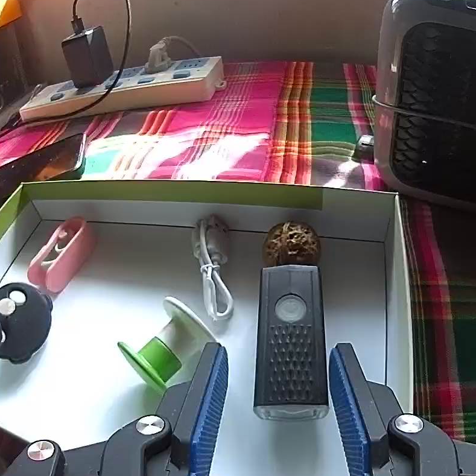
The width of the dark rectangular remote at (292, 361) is 2.6cm.
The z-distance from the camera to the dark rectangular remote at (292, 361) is 13.5cm.
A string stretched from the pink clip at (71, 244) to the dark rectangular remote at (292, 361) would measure 14.4cm.
